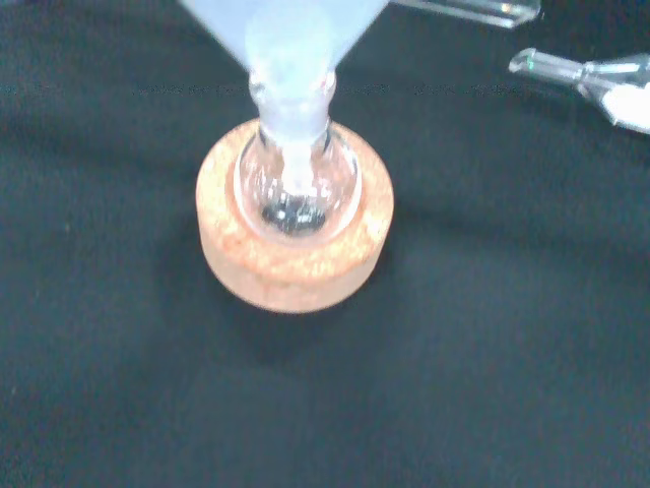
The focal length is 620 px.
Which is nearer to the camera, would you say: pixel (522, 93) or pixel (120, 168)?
Pixel (120, 168).

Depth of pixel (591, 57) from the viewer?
Approx. 350 millimetres.

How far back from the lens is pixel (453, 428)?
Approx. 234 millimetres.

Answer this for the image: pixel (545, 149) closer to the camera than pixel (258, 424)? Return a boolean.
False

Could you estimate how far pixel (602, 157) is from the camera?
Approx. 314 millimetres.

